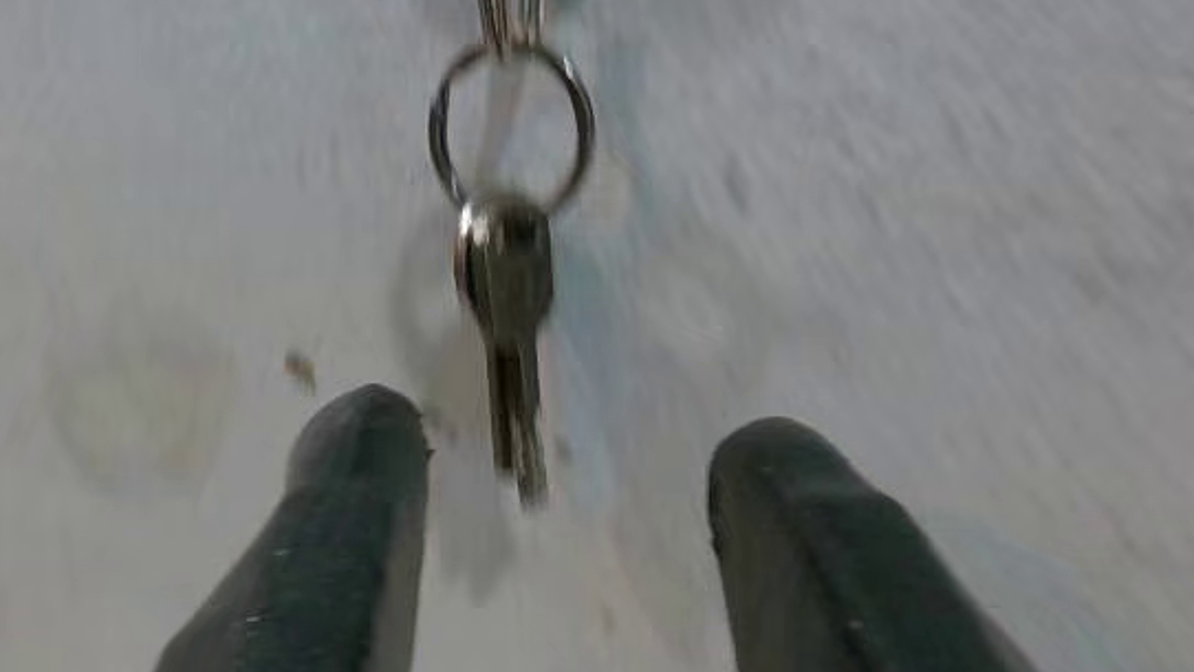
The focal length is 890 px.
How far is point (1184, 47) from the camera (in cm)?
9.2
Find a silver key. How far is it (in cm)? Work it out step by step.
Position in the image: (503, 232)
Endpoints: (503, 194), (503, 472)
Apparent span = 472 − 194 = 278 px
True span ≈ 4.5 cm
Depth = focal length × true span ÷ apparent span = 890 × 4.5 ÷ 278 = 14.4 cm
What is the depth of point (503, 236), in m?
0.132
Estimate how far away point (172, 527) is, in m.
0.209
